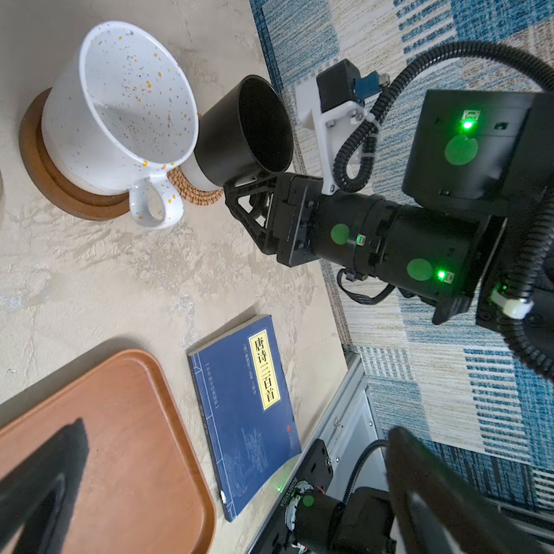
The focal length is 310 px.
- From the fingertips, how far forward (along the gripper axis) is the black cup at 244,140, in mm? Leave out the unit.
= 230
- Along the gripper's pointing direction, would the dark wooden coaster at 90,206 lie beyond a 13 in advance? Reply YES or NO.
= NO
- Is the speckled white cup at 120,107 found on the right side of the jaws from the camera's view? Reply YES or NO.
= NO
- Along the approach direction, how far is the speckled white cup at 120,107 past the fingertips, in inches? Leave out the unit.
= 9.7
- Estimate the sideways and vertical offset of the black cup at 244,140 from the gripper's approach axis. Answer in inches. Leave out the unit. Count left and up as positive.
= (-0.5, 2.2)
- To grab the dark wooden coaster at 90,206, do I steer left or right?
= left
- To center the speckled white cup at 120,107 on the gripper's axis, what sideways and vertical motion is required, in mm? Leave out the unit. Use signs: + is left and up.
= (97, 81)
